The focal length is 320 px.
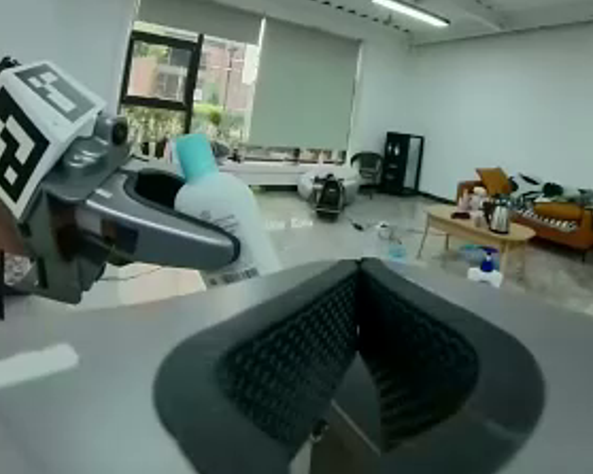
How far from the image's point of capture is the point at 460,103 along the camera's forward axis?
4189mm

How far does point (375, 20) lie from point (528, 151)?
3.24m

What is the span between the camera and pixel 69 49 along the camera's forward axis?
325.6 centimetres

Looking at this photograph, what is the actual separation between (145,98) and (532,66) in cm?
531.4

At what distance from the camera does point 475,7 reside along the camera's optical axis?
2784 mm

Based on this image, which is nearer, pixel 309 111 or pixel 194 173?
pixel 194 173

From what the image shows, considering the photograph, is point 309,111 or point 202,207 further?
point 309,111

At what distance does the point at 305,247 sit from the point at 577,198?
2.95 meters

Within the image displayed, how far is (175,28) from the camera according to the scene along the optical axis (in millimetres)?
3684

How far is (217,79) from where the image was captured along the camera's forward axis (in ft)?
13.79

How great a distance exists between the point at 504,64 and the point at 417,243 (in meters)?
2.89

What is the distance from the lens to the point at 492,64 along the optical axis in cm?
356.7

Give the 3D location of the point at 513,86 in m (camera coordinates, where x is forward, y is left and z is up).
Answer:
(3.387, -2.954, 1.870)

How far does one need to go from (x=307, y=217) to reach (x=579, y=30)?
4.18 m

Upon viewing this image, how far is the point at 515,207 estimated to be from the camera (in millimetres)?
3247

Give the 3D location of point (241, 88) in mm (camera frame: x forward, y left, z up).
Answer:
(4363, 876, 2080)

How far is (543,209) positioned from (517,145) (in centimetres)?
118.7

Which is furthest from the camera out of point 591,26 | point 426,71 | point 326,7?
point 426,71

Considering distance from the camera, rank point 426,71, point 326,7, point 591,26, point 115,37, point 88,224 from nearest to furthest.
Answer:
point 88,224
point 591,26
point 115,37
point 326,7
point 426,71

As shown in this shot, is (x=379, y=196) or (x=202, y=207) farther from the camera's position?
(x=379, y=196)

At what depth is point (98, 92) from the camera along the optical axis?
3.64 metres

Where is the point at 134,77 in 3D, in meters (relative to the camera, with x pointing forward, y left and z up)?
(3.826, 2.250, 1.918)

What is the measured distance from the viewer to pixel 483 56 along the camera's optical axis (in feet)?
11.97
